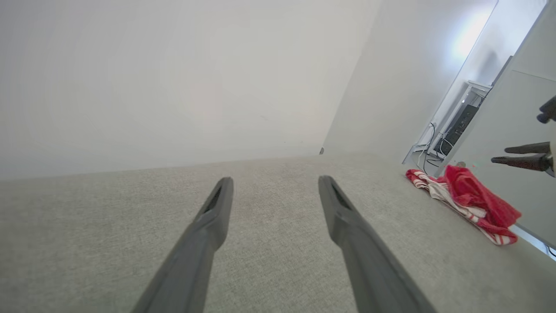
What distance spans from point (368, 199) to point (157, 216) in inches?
10.16

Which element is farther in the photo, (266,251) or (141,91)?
(141,91)

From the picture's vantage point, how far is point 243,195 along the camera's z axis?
9.78 inches

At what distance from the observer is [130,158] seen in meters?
0.37

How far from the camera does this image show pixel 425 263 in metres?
0.21

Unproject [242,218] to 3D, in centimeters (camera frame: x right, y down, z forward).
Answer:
(-3.7, 7.1, 21.6)

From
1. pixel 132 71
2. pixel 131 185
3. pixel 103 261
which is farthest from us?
pixel 132 71

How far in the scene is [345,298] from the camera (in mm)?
165

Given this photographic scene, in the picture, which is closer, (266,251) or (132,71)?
(266,251)

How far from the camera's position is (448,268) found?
0.698ft

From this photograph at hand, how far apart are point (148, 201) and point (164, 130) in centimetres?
20.0

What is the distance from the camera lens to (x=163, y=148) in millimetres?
394

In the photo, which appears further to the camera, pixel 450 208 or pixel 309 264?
pixel 450 208

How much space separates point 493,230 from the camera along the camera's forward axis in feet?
0.94

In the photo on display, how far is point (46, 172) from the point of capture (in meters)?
0.30

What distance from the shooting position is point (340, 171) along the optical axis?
0.36 meters

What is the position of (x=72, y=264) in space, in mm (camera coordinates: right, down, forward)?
(-149, 84, 146)

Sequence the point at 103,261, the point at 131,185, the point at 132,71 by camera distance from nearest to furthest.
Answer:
the point at 103,261
the point at 131,185
the point at 132,71

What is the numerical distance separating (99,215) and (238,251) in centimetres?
13.2

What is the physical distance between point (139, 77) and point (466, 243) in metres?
0.50

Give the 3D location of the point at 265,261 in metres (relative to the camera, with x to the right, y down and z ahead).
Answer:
(-0.011, 0.094, 0.179)

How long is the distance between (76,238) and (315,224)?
0.696 feet

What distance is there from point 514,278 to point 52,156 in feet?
2.04
